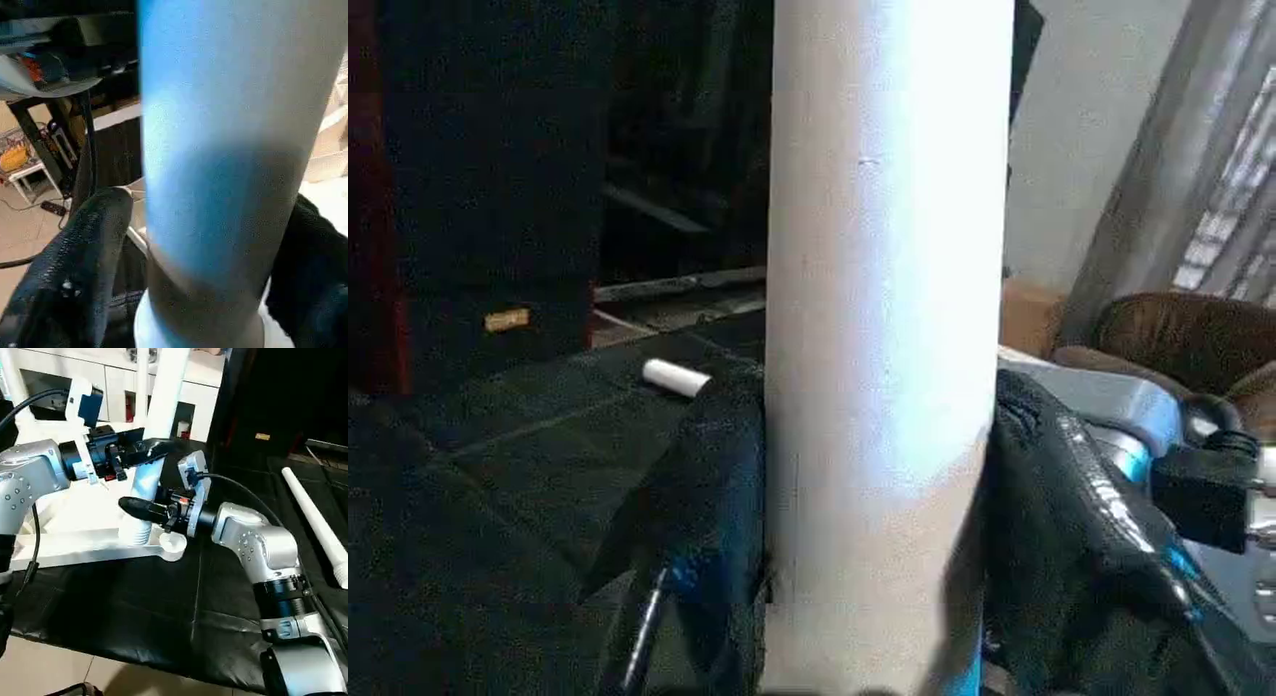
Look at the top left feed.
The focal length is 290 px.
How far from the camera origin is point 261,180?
6.2 centimetres

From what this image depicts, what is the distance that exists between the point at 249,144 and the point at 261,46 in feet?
0.058

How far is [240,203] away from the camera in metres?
0.063

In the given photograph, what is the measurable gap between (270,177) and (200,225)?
0.75 inches

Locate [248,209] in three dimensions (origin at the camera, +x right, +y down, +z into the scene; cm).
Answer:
(1.7, 0.8, 6.5)

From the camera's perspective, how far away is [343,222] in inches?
13.64

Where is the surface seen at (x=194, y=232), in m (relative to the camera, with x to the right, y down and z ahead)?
(0.005, 0.014, 0.068)

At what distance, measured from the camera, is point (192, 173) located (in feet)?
0.200

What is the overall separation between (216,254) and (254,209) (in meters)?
0.015

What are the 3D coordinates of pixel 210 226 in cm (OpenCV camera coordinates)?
(0.8, 1.2, 6.7)

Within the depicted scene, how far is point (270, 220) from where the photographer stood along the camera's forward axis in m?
0.070

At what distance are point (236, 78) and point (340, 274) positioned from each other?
5.0cm

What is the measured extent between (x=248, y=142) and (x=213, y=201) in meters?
0.015

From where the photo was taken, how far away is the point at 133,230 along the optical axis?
1.364 feet

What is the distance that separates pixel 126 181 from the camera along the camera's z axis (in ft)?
1.756

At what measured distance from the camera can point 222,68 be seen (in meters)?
0.050

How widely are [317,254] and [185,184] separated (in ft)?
0.126

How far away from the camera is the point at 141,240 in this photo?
40.3cm
